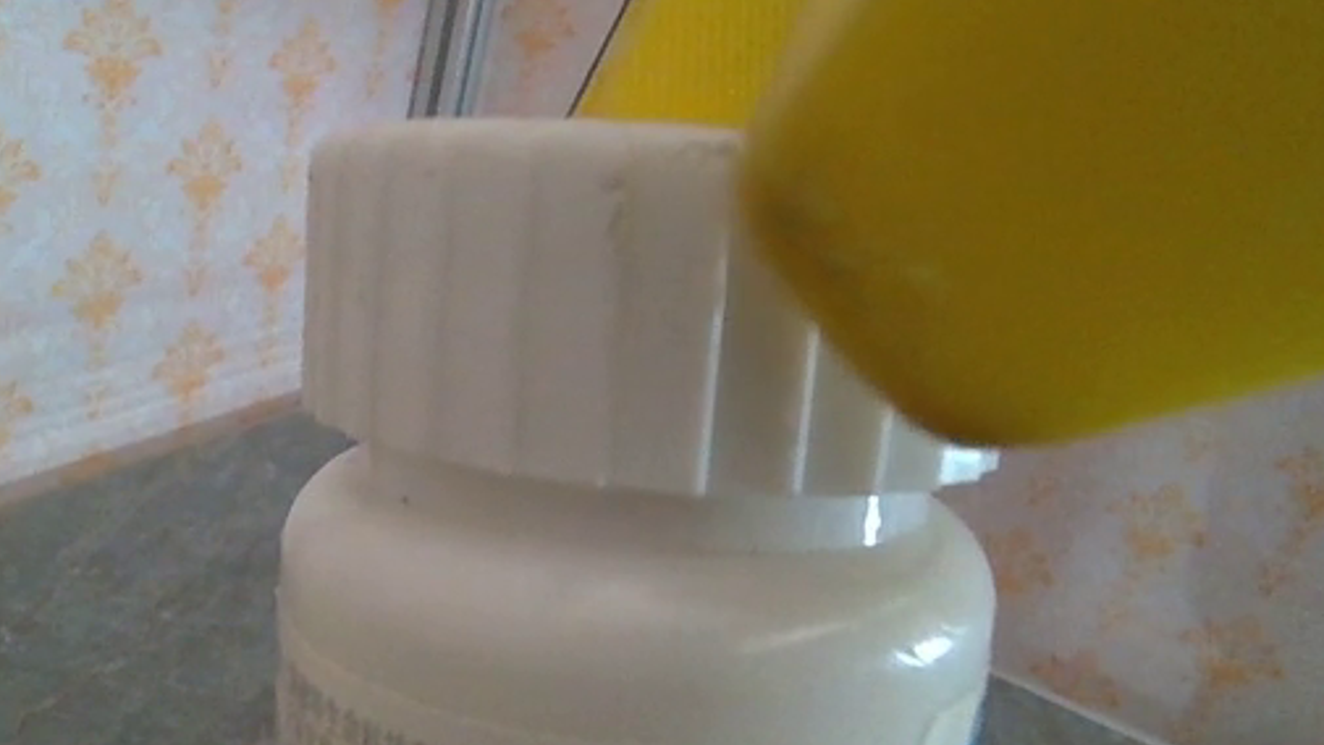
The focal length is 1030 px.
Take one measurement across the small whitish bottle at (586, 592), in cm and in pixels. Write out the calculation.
Physical span ≈ 4.2 cm
Opposite edges: (281, 590), (992, 596)
Apparent span = √((992 - 281)² + (596 - 590)²) = 711 px
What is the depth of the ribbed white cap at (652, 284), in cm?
4.8
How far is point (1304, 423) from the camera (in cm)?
59.4
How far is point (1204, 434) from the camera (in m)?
0.616
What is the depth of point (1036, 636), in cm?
68.7
